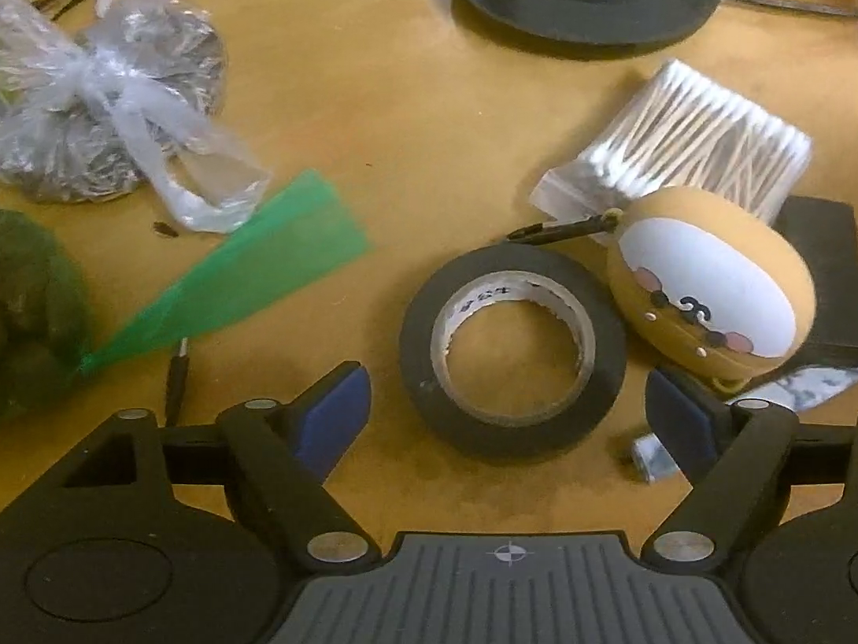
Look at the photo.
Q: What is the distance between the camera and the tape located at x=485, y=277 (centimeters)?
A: Roughly 19.5 cm.
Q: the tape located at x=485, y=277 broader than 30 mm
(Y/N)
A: Y
